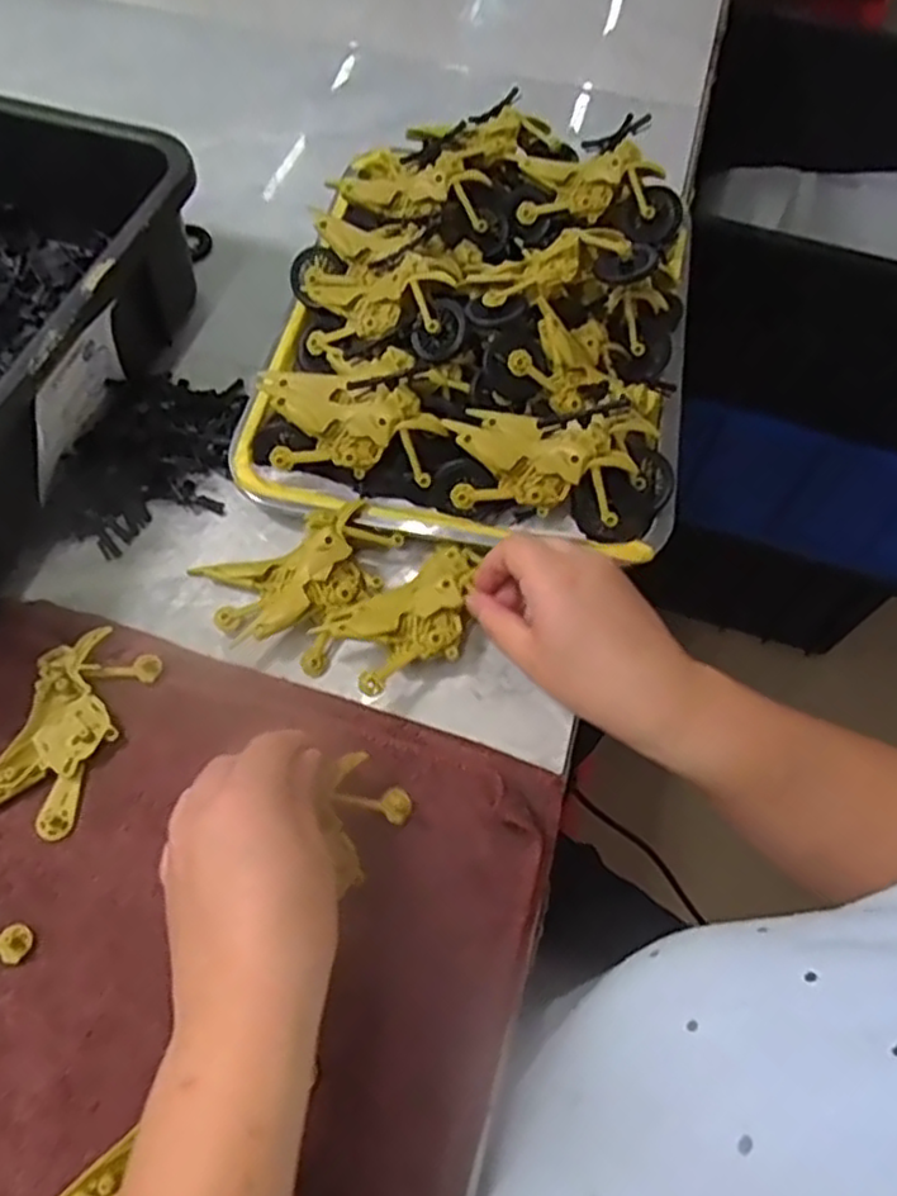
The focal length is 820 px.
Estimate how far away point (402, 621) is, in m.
0.426
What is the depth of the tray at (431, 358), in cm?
53.1
